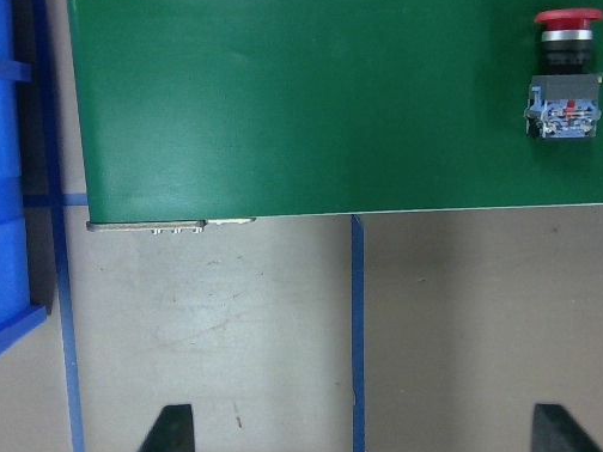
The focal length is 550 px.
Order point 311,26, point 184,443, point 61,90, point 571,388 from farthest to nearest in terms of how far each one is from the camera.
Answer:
point 571,388 → point 61,90 → point 311,26 → point 184,443

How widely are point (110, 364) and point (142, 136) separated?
208 mm

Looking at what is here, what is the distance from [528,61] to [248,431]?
362 mm

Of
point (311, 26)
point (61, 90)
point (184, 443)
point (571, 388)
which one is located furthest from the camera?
point (571, 388)

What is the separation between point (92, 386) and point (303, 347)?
0.587ft

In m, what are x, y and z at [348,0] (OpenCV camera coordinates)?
(0.030, -0.143, 0.349)

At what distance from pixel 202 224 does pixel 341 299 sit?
14.0 centimetres

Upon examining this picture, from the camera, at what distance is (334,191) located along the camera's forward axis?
0.369 meters

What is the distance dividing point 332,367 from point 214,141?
0.216 metres

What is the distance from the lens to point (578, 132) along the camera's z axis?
342 millimetres

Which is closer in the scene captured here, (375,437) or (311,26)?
(311,26)

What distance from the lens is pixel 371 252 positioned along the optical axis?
17.59 inches

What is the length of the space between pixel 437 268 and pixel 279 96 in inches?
7.61

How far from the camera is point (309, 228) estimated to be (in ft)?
1.461

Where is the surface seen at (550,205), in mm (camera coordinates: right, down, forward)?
(167, -14, 365)

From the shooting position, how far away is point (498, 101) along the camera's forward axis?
0.357 metres

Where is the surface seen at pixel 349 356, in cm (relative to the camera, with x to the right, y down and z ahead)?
(4.0, 10.9, 46.3)

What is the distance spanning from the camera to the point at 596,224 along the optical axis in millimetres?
438

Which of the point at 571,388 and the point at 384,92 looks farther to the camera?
the point at 571,388

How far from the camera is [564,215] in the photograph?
437mm

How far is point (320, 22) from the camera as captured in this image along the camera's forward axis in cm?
35.2

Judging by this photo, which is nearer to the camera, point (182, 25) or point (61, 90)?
point (182, 25)

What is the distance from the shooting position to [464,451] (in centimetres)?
47.4
